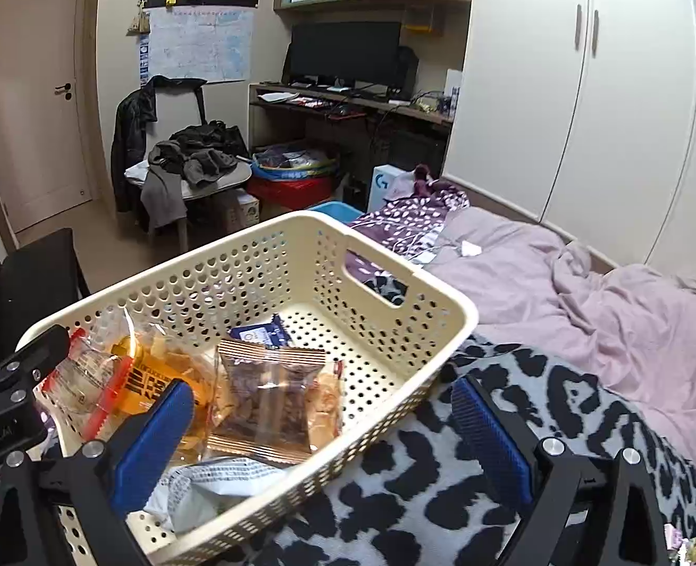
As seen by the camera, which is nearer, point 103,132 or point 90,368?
point 90,368

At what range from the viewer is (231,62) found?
162.6 centimetres

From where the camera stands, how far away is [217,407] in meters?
0.184

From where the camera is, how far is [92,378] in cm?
14.0

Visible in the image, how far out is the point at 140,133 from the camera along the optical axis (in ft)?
3.900

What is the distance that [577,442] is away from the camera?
0.179 metres

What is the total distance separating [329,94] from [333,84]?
507 mm

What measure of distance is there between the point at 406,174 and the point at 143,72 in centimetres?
158.5

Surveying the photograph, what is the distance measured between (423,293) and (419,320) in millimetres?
24

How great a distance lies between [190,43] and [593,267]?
2307 mm

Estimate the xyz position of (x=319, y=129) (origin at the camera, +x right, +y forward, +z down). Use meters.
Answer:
(-0.193, 2.180, -1.130)

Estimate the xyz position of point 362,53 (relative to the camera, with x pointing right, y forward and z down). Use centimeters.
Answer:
(9.9, 138.9, -121.8)

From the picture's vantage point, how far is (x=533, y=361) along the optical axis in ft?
0.803

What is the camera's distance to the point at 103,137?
130.4 centimetres

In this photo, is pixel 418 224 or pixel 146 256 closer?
pixel 418 224

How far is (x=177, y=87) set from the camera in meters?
1.262

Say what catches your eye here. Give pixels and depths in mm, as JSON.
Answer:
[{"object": "black-and-white spotted blanket", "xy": [429, 503], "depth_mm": 147}, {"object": "small blue packet", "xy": [261, 332], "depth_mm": 280}, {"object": "orange-printed packet", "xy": [157, 376], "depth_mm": 177}, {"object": "brown biscuit packet", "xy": [267, 397], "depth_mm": 170}, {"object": "white wrapper", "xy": [215, 487], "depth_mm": 136}, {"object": "cream basket", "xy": [429, 303], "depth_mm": 230}]

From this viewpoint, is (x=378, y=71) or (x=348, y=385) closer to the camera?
(x=348, y=385)
